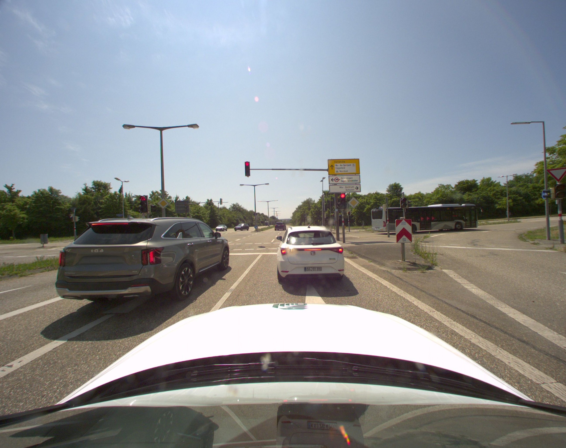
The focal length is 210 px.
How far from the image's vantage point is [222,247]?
6936mm

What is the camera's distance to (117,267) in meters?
3.50

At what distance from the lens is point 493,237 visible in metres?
15.8

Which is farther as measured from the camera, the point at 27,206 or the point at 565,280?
the point at 27,206

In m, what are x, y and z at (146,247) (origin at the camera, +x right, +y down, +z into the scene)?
(-2.38, 0.42, 3.58)

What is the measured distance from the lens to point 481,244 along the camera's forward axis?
1200cm

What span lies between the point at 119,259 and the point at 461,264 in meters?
9.08

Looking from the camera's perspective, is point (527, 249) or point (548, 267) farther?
point (527, 249)

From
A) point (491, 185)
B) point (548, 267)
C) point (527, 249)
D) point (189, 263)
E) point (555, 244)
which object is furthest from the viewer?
point (491, 185)

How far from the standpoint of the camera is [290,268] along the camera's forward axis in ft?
16.0

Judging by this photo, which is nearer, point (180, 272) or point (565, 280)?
point (180, 272)

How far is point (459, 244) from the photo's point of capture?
481 inches

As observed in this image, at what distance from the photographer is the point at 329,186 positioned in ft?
55.6

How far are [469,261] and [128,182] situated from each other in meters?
34.9

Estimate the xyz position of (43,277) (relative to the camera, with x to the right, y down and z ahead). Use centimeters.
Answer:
(-762, 169, 663)

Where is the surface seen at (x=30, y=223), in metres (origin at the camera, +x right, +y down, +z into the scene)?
(-49.01, 0.19, 40.47)

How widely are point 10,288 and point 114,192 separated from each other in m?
53.1

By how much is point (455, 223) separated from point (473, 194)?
45.7 meters

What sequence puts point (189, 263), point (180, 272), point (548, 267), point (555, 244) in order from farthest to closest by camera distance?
point (555, 244)
point (548, 267)
point (189, 263)
point (180, 272)

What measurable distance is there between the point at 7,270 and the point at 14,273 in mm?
337

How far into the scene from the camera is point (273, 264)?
7.88 meters

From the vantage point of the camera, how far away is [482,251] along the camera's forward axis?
9.60m

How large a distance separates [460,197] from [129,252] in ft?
227
